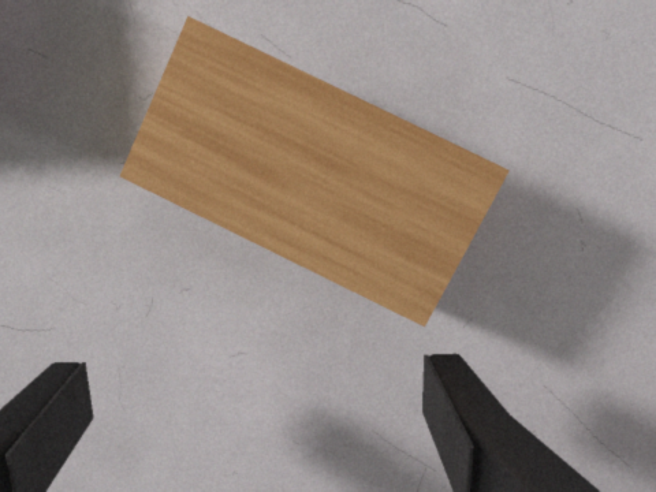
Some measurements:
Determine whether the block at (310, 171) is positioned at a distance of less than 7.6 inches from the camera.

Yes

What's the distance to the spot at (63, 309) from the camera position? In inches, please. Round it.

5 inches

Tell me how far into the scene the spot at (641, 172) sits, measured from the camera. In inches, please. Round it.

5 inches

If you measured straight from the spot at (63, 309) to the block at (310, 171) with a ruler, what would you get? In inches, please. Round it.

3 inches

distance camera the spot at (26, 196)
In inches, please. Round it.

5 inches

From the camera's point of view, is the spot at (325, 283) more than 3.5 inches away?

Yes

Need depth of the spot at (263, 365) from the camera. In inches, please. Round it.

5 inches

how far the spot at (641, 172) from the spot at (89, 375)
In inches, please. Round it.

5 inches

